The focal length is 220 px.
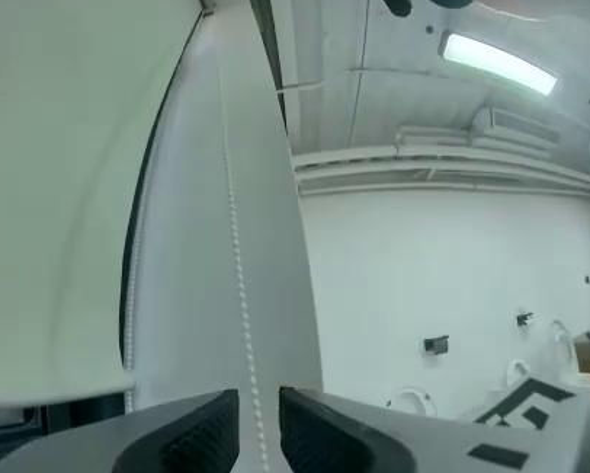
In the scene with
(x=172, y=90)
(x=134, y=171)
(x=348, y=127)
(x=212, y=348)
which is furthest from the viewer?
(x=348, y=127)

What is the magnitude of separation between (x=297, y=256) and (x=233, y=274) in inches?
2.80

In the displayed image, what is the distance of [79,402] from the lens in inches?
4.72

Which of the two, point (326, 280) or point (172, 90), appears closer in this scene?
point (172, 90)

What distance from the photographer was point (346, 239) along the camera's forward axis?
189.4 cm

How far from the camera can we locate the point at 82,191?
15.4 cm

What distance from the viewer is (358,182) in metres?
2.022

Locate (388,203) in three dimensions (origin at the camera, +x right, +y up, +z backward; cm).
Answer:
(87.0, 32.6, -206.2)

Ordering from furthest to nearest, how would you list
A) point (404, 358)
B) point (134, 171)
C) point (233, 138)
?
1. point (404, 358)
2. point (233, 138)
3. point (134, 171)

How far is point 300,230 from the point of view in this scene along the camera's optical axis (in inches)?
9.70

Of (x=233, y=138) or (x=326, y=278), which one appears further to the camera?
(x=326, y=278)

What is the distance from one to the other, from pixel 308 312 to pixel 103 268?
212mm

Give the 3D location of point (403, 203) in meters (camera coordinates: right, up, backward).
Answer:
(1.017, 0.336, -2.065)

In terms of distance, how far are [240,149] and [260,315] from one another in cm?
23.2

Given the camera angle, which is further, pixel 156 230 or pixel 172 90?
pixel 172 90

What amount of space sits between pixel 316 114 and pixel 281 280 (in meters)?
1.850

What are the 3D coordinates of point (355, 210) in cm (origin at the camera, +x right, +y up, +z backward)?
(54.1, 24.1, -202.2)

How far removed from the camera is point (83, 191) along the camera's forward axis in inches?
6.14

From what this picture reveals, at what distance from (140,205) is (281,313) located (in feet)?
0.841

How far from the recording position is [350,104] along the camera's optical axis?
5.548 feet

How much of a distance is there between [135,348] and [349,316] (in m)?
1.602

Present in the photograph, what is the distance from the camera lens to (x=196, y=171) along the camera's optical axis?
0.975 ft

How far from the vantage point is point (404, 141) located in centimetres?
172.2
